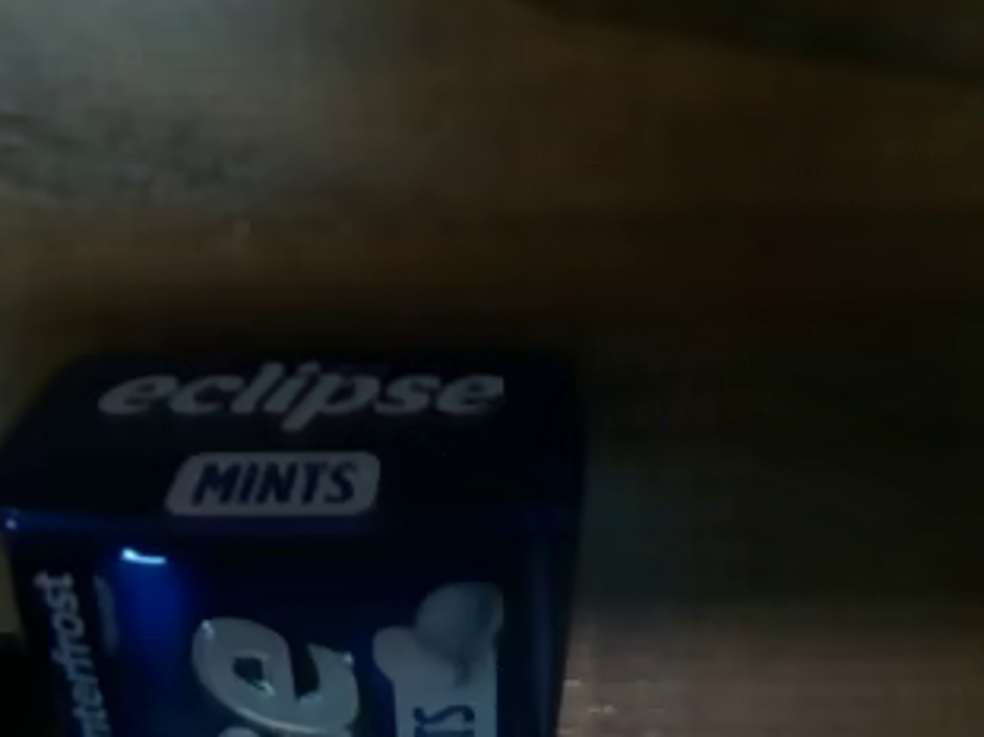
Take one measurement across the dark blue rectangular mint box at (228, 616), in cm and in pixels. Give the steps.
Physical span: about 3.7 cm
Edge pixels: (23, 616), (567, 616)
Apparent span = 567 - 23 = 544 px
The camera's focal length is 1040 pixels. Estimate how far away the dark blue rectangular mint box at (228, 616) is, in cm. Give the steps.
Distance = focal length * physical span / apparent span = 1040 * 3.7 / 544 = 7.1 cm
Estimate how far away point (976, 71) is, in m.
0.075
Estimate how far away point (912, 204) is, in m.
0.080
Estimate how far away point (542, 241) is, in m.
0.080
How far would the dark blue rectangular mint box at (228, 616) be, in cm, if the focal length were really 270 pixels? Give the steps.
Distance = focal length * physical span / apparent span = 270 * 3.7 / 544 = 1.8 cm
